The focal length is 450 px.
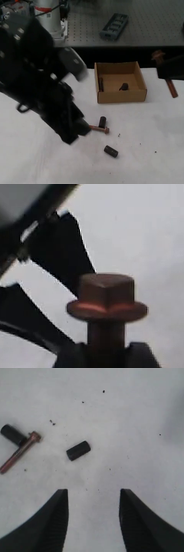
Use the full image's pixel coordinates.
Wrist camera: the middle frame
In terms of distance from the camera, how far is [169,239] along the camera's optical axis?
526 millimetres

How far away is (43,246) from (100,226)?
31.4 cm

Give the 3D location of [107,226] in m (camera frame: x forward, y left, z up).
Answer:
(0.568, -0.019, 0.062)

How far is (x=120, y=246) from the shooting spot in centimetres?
54.5

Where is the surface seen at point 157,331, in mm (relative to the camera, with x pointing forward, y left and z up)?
(469, -67, -57)

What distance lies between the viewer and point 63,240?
26.4 cm

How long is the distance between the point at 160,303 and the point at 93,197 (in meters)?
0.194

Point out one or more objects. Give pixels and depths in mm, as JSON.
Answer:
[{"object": "copper bolt", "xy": [107, 304], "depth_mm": 102}]

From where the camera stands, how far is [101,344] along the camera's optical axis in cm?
10.5

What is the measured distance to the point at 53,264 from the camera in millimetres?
266

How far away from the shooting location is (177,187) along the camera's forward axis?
0.566 meters

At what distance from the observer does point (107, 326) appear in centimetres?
10.4

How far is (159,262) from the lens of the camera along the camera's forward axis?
51.3 centimetres

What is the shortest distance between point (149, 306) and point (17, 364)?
0.514 feet
